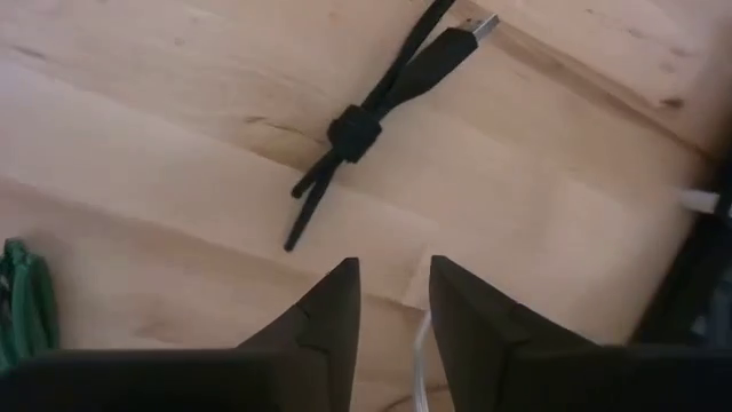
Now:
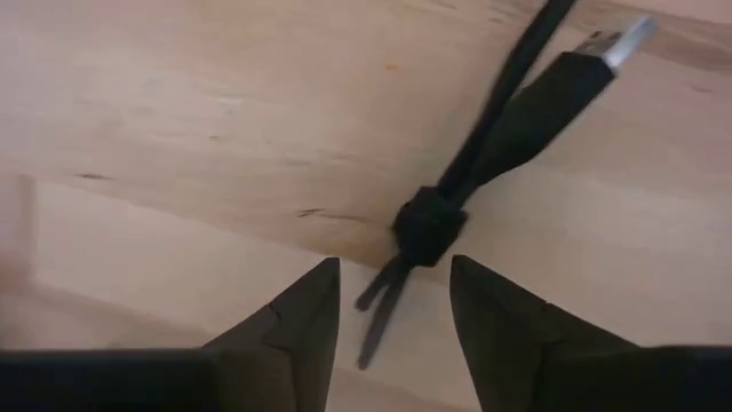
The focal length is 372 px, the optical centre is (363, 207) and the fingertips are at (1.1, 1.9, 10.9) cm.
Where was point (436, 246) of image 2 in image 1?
[360, 146]
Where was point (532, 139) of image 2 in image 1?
[426, 78]
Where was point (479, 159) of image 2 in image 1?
[392, 89]
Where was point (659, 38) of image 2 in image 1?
[498, 35]
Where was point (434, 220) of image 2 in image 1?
[360, 128]
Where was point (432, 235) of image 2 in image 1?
[356, 138]
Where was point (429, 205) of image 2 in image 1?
[357, 117]
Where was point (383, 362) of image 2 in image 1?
[306, 246]
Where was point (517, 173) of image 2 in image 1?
[411, 107]
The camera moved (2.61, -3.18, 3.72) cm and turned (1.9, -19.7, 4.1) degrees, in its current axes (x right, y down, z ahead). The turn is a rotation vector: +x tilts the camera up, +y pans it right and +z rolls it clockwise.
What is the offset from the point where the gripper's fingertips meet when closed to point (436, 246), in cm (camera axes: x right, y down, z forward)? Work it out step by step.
In image 1: (360, 146)
Lens distortion: small
Corrected for the turn = (360, 146) rotated by (-1.9, 19.7, -4.1) degrees = (488, 151)
Disparity in y = 151 - 246 = -95 px
Pixels from centre = 151 - 207 = -56 px
Depth = (focal length * move down - pixels from centre * move ahead) / disparity = (372 * (-3.18) - (-56) * 3.72) / (-95) = (-1182.96 - (-208.32)) / (-95) = -974.64 / (-95) = 10.3 cm
Right of the camera = (x - centre x) * depth / focal length = (436 - 363) * 10.3 / 372 = 2.0 cm
Down from the camera = (y - centre y) * depth / focal length = (246 - 207) * 10.3 / 372 = 1.1 cm
From the fingertips = (right, down, depth) - fingertips = (2.0, 1.1, 10.3) - (1.1, 1.9, 10.9) = (0.9, -0.8, -0.6) cm
Would closing now pinch that exact spot? yes
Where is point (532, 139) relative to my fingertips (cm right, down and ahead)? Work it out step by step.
In image 1: (426, 78)
Lens distortion: small
Corrected for the turn = (426, 78) rotated by (-1.9, 19.7, -4.1) degrees = (559, 67)
Disparity in y = 67 - 139 = -72 px
Pixels from centre = 67 - 207 = -140 px
Depth = (focal length * move down - pixels from centre * move ahead) / disparity = (372 * (-3.18) - (-140) * 3.72) / (-72) = (-1182.96 - (-520.8)) / (-72) = -662.16 / (-72) = 9.2 cm
Right of the camera = (x - centre x) * depth / focal length = (532 - 363) * 9.2 / 372 = 4.2 cm
Down from the camera = (y - centre y) * depth / focal length = (139 - 207) * 9.2 / 372 = -1.7 cm
From the fingertips = (right, down, depth) - fingertips = (4.2, -1.7, 9.2) - (1.1, 1.9, 10.9) = (3.1, -3.6, -1.7) cm
Would closing now pinch that exact spot? no
